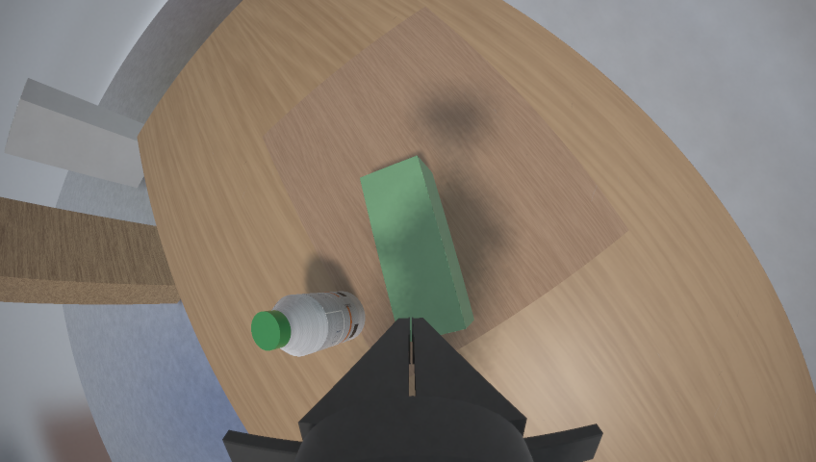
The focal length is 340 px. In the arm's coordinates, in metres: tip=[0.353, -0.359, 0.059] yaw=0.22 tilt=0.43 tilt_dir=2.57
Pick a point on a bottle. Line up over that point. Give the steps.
Bottle: pixel (309, 322)
Where the gripper would land: (445, 312)
Error right in the image: about -0.099 m
Error up in the image: about -0.008 m
Image right, in the arm's axes = (cos(yaw), sin(yaw)) = (cos(0.22), sin(0.22)) = (0.976, 0.218)
Image up, in the arm's axes = (-sin(yaw), cos(yaw)) = (-0.218, 0.976)
Move = error right * image right + error up * image up = -0.099 * (0.976, 0.218) + (-0.008) * (-0.218, 0.976) = (-0.095, -0.029) m
New position = tip + move = (0.353, -0.359) + (-0.095, -0.029) = (0.258, -0.388) m
Length of the move = sqrt((-0.095)^2 + (-0.029)^2) = 0.099 m
Already lined up (within 0.02 m)? 0.099 >= 0.02, so no
